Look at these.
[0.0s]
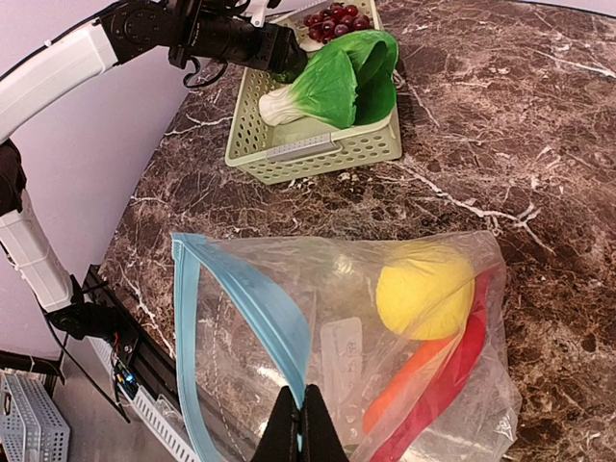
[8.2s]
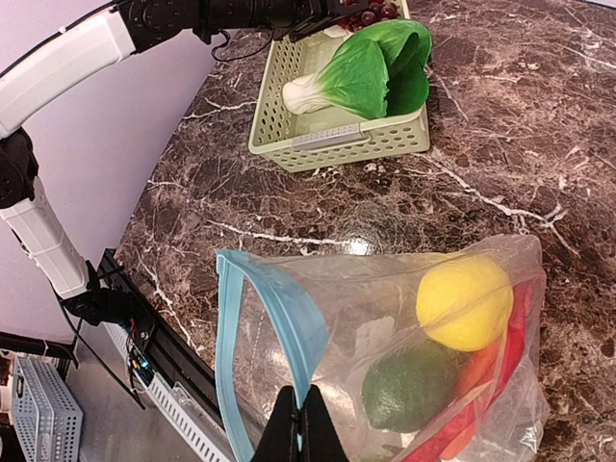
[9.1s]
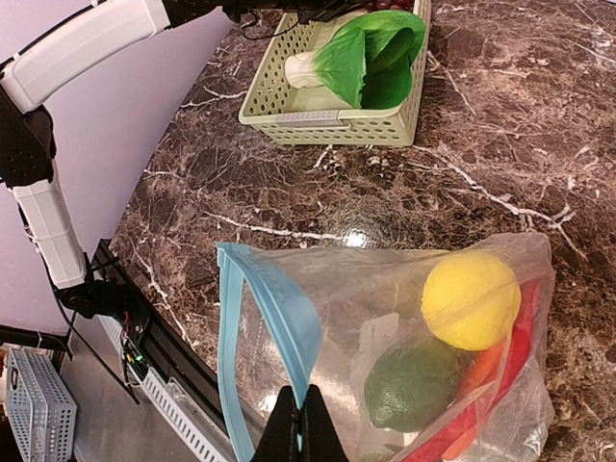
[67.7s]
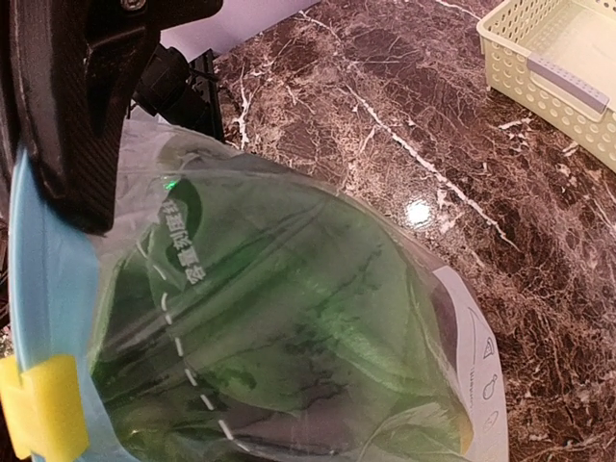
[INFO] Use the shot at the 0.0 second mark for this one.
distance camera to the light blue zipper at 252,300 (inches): 3.8
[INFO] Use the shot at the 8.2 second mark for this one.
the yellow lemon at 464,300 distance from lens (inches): 8.3
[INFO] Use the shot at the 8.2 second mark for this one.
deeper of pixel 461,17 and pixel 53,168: pixel 53,168
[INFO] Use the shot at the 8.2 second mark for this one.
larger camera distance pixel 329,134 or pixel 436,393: pixel 329,134
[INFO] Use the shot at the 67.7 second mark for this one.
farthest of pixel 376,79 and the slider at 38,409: pixel 376,79
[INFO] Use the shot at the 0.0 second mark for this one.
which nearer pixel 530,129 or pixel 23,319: pixel 530,129
